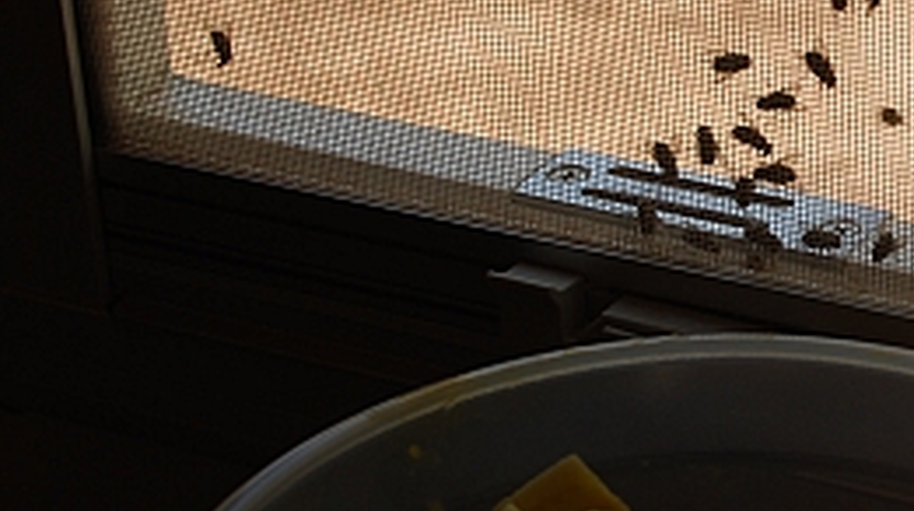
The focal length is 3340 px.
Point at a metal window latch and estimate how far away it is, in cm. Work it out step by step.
Pixel: (709, 208)
Edge pixels: (520, 183), (880, 239)
Size in the image = sqrt((880 - 520)^2 + (239 - 183)^2) = 364 px
Physical size ≈ 7.5 cm
Distance from the camera = focal length * physical size / size in the image = 3340 * 7.5 / 364 = 68.8 cm
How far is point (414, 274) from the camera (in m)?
0.711
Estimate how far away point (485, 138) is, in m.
0.710
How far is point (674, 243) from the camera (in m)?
0.694
